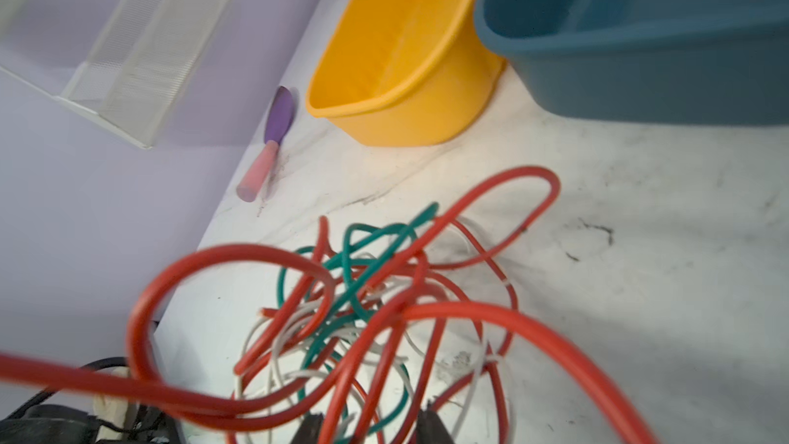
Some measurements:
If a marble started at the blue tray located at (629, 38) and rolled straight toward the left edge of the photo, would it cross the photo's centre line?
Yes.
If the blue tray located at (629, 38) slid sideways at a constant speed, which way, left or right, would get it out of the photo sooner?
Right.
